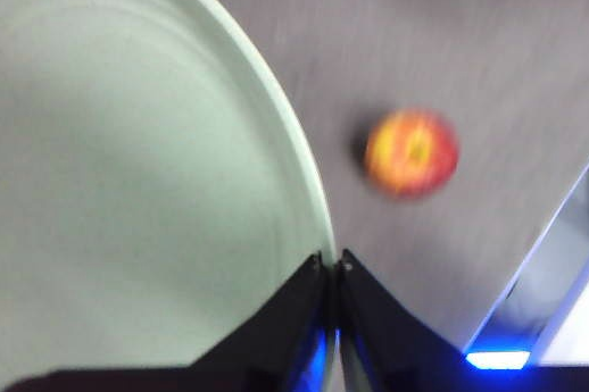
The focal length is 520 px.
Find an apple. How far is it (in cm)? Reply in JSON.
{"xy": [412, 151], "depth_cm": 42.1}
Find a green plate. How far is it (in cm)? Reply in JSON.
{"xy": [142, 191], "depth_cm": 16.0}
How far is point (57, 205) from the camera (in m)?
0.17
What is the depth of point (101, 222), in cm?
16.8
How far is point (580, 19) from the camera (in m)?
0.50
